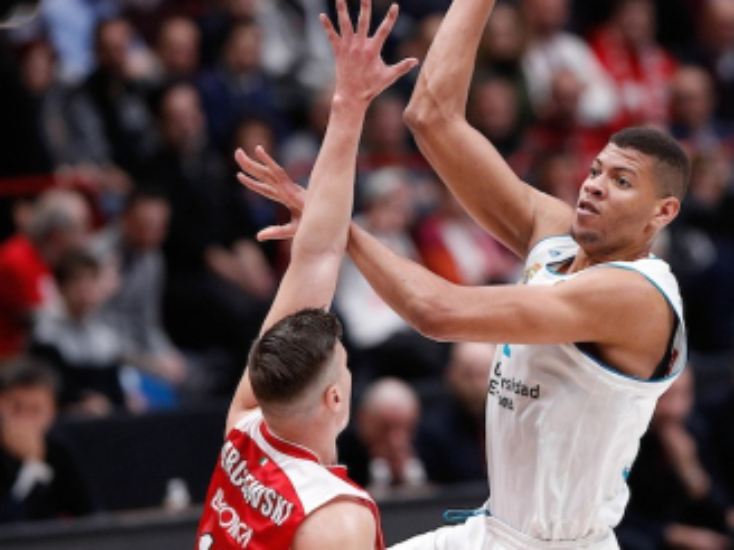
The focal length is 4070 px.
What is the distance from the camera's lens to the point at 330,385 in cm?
871

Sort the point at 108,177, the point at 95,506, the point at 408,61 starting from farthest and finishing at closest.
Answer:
1. the point at 108,177
2. the point at 95,506
3. the point at 408,61

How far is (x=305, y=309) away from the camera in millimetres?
8963

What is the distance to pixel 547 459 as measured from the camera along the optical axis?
401 inches

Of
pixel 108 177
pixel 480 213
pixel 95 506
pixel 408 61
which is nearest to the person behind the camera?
pixel 408 61

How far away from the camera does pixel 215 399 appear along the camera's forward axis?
1861 cm

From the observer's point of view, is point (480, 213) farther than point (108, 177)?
No

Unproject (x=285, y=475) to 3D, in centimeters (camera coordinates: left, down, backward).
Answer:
(17, 43, -865)

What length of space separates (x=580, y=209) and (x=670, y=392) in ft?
22.9

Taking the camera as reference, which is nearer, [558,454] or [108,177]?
[558,454]

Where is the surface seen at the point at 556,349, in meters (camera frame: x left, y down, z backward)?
(-0.47, 0.19, -10.11)

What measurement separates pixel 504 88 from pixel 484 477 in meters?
4.96

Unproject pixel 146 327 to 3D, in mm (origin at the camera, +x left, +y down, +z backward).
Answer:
(1033, 246, -19101)

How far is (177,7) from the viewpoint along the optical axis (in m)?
22.9

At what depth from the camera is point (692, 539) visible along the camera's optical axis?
17110 mm

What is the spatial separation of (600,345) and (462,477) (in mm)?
6902

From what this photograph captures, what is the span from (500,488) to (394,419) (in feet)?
19.4

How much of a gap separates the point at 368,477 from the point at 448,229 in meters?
4.11

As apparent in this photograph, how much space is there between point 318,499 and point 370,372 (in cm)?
1037

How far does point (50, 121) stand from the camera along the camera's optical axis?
2021cm

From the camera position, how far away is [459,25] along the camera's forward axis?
10311 millimetres

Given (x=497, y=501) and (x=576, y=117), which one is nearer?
(x=497, y=501)

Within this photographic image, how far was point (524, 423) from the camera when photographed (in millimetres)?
10203
